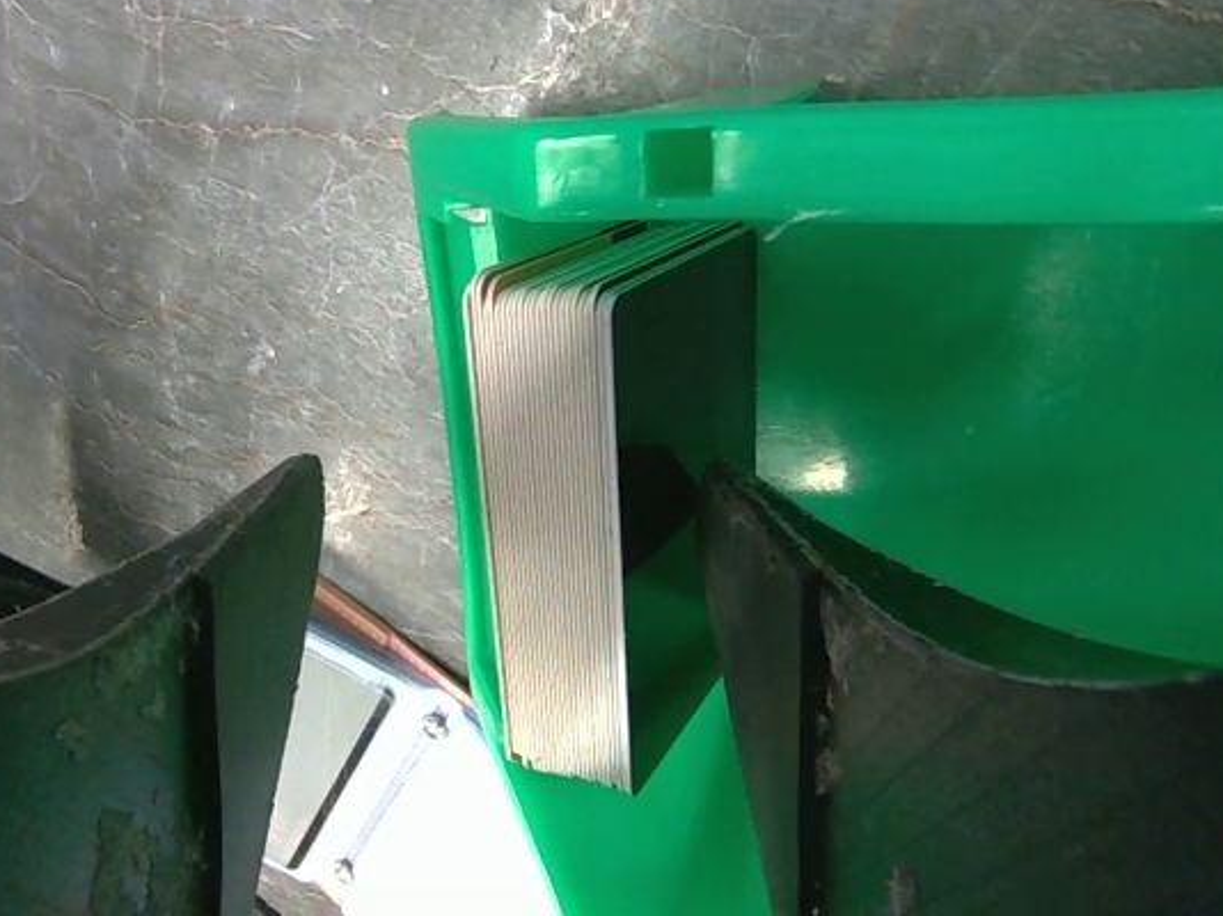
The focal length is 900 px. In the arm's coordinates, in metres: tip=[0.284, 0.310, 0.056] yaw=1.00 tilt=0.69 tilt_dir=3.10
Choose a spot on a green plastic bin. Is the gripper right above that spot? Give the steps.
Green plastic bin: pixel (1008, 287)
Going straight down, the gripper lands at: (505, 475)
Error right in the image ≈ 0.075 m
Error up in the image ≈ 0.030 m
Image right, in the arm's axes = (cos(yaw), sin(yaw)) = (cos(1.00), sin(1.00)) = (0.540, 0.841)
Image up, in the arm's axes = (-sin(yaw), cos(yaw)) = (-0.841, 0.540)
Move = error right × image right + error up × image up = 0.075 × (0.540, 0.841) + 0.030 × (-0.841, 0.540) = (0.015, 0.079) m
Goal = tip + move = (0.284, 0.310) + (0.015, 0.079) = (0.299, 0.389) m
Length of the move = √(0.015² + 0.079²) = 0.080 m
Lined up (within 0.02 m)? 0.080 ≥ 0.02, so no
